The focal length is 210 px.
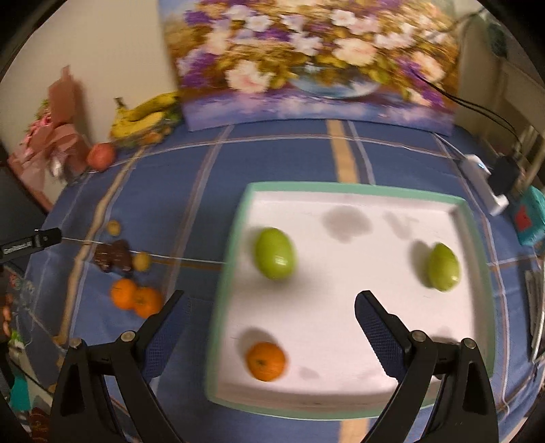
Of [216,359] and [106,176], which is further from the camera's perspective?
[106,176]

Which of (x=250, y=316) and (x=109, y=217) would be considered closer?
(x=250, y=316)

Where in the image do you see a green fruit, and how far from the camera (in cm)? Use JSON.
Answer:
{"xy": [274, 254], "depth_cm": 18.3}

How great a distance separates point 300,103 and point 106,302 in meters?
0.465

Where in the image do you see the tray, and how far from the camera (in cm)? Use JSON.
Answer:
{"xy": [340, 284], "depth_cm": 19.4}

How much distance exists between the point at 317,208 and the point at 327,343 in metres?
0.151

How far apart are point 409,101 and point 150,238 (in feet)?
1.702

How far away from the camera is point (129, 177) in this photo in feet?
1.143

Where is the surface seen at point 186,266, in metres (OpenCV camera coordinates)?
(-0.100, 0.038, 0.230)

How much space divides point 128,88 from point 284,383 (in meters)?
0.691

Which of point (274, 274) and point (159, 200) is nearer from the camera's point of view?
point (274, 274)

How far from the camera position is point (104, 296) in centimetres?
21.9

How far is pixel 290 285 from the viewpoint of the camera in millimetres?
201

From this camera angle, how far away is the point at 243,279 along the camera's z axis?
21.0cm

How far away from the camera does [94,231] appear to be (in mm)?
290

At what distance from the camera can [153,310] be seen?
0.187m

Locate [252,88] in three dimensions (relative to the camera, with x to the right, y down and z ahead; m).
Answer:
(-0.036, -0.277, 0.325)

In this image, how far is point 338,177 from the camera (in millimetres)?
260

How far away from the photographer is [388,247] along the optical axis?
8.12 inches
